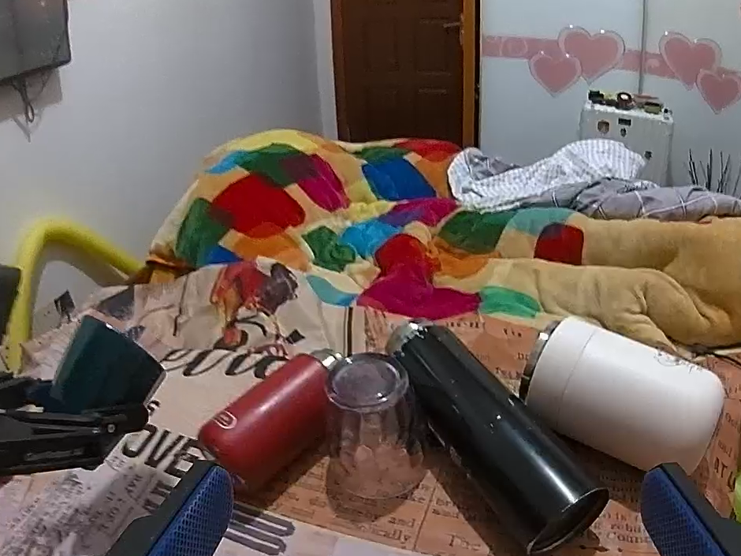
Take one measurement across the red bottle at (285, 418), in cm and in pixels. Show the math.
Physical span ≈ 5.9 cm
Endpoints: (258, 383), (308, 448)
Apparent span = √((308 − 258)² + (448 − 383)²) = 82 px
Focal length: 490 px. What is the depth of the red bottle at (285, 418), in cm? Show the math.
Depth = focal length × physical span ÷ apparent span = 490 × 5.9 ÷ 82 = 35.3 cm
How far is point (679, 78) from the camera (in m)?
1.691
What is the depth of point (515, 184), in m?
1.025
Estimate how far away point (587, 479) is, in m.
0.264
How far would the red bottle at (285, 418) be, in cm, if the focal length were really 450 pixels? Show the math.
Depth = focal length × physical span ÷ apparent span = 450 × 5.9 ÷ 82 = 32.4 cm
